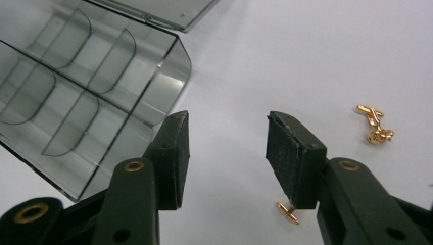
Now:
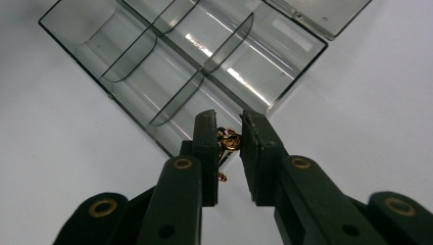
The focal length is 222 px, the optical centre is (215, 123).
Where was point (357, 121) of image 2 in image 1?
[250, 104]
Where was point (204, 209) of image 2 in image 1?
hidden
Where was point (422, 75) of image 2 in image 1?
[299, 46]
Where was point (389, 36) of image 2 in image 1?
[263, 19]
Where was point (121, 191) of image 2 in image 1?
hidden
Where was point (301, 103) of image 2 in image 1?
[195, 100]
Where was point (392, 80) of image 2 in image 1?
[274, 57]
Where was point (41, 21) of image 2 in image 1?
out of view
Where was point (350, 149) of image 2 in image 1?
[249, 132]
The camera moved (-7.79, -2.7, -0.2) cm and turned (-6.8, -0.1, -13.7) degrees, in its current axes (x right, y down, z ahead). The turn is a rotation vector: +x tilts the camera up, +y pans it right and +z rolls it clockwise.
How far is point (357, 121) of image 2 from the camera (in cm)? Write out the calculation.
Match in image 1: (250, 104)
Lens distortion: small
Without the rotation = (250, 104) rotated by (6.8, 0.1, 13.7) degrees = (258, 86)
Disparity in x = 258 − 357 = -99 px
Pixels from centre = 258 − 215 = 43 px
Depth = (focal length × move right − pixels from centre × move ahead) / disparity = (222 × (-7.79) − 43 × (-0.2)) / (-99) = (-1729.38 − (-8.6)) / (-99) = -1720.78 / (-99) = 17.4 cm
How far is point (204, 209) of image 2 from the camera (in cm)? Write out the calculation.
Match in image 1: hidden, so can't triangulate
Depth ≈ 17.4 cm
